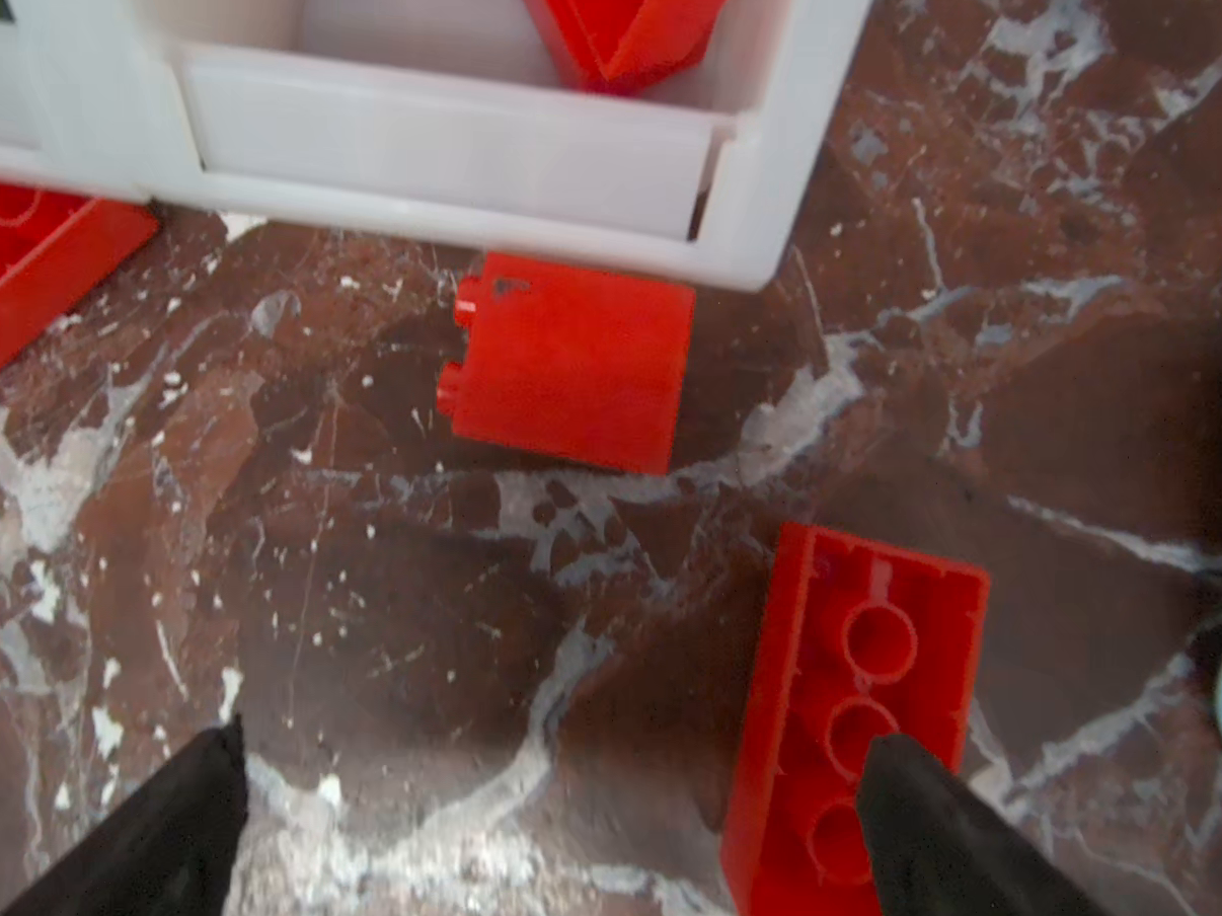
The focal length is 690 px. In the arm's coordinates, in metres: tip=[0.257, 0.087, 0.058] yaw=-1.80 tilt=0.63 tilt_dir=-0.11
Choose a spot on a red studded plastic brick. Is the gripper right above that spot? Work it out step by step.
Red studded plastic brick: pixel (564, 382)
Going straight down, the gripper lands at: (555, 668)
Gap right in the image: about 0.003 m
Gap up in the image: about 0.052 m
Image right, in the arm's axes = (cos(yaw), sin(yaw)) = (cos(-1.80), sin(-1.80)) = (-0.227, -0.974)
Image up, in the arm's axes = (-sin(yaw), cos(yaw)) = (0.974, -0.227)
Move = gap right * image right + gap up * image up = 0.003 * (-0.227, -0.974) + 0.052 * (0.974, -0.227) = (0.050, -0.015) m
New position = tip + move = (0.257, 0.087) + (0.050, -0.015) = (0.307, 0.072) m
Length of the move = sqrt(0.050^2 + (-0.015)^2) = 0.052 m
Lined up (within 0.02 m)? 0.052 >= 0.02, so no
